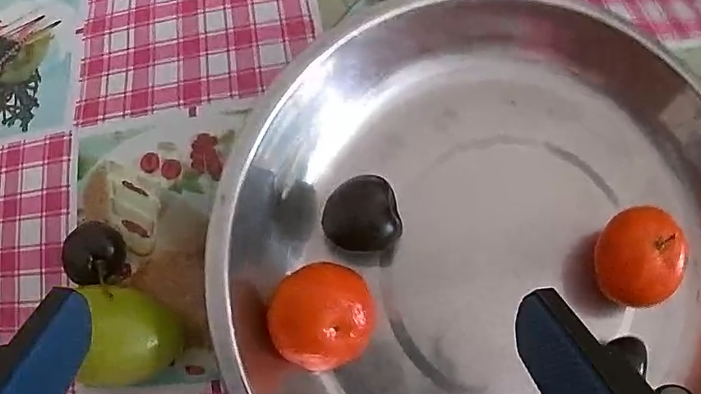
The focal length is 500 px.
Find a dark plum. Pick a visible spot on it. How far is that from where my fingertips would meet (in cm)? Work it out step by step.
Where the fingertips would meet: at (304, 286), depth ≈ 12.9 cm
Dark plum: at (361, 213), depth ≈ 17.7 cm
Forward = object depth - fingertip depth = 17.7 - 12.9 = 4.8 cm
Right of the fingertips ≈ 2.1 cm
Down from the fingertips ≈ -1.3 cm
Straight-line distance = √(forward² + right² + down²) = √(4.8² + 2.1² + (-1.3)²) = 5.4 cm
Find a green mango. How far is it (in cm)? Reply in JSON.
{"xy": [130, 336], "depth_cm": 15.7}
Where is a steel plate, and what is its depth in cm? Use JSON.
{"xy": [631, 92], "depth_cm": 19.7}
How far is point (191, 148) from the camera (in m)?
0.22
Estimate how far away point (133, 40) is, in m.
0.25
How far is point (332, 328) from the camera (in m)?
0.15
